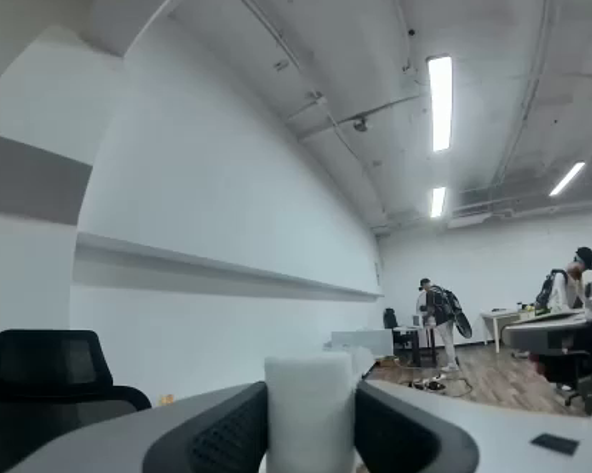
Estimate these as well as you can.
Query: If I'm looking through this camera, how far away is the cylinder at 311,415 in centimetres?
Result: 7 centimeters.
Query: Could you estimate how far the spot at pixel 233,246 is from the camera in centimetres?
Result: 114 centimeters.
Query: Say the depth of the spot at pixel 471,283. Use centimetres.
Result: 396 centimeters.
